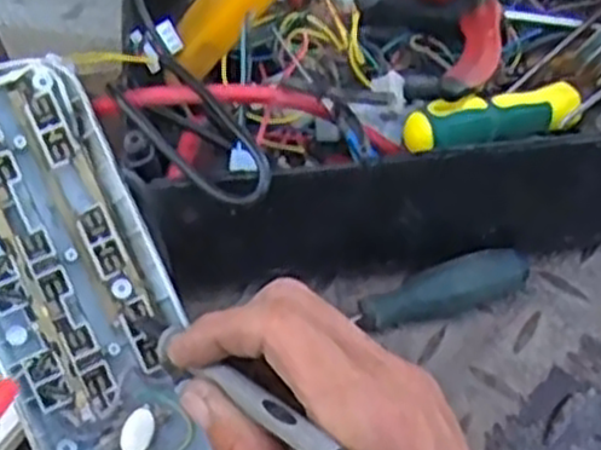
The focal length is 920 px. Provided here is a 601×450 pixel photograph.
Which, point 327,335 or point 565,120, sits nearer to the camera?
point 327,335

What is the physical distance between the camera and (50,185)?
380 millimetres

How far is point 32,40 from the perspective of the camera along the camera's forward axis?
41.13 inches

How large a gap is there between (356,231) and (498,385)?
92 millimetres

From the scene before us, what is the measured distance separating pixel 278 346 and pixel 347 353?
2.5cm

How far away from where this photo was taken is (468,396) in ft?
1.310

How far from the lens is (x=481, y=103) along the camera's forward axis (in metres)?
0.419

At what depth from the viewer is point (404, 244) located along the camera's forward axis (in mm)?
416

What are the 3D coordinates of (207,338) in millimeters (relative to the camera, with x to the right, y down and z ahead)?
(-33, 40, 322)

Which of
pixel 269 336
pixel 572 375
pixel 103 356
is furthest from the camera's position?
pixel 572 375

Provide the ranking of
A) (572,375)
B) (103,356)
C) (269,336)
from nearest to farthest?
(269,336) → (103,356) → (572,375)

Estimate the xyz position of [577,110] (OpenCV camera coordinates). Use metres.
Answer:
(0.132, -0.054, 0.441)

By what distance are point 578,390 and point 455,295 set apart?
0.218ft

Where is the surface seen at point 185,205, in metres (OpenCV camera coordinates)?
(-0.047, -0.008, 0.374)

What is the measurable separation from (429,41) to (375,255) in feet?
0.412

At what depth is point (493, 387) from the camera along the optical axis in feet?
1.314

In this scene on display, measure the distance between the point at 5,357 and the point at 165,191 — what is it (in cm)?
9.1

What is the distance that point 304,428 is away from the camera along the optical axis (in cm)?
29.8

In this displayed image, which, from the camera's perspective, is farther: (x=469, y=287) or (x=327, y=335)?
(x=469, y=287)

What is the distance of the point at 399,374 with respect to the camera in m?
0.317

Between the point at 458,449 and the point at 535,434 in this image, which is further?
the point at 535,434

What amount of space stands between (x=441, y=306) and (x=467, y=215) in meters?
0.044

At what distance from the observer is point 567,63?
0.464 meters
